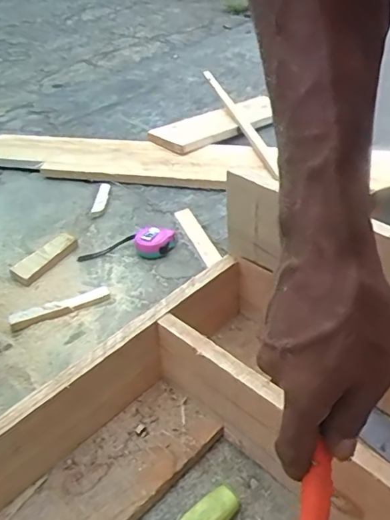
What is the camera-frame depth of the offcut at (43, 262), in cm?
85.0
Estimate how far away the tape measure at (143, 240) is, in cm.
86.7
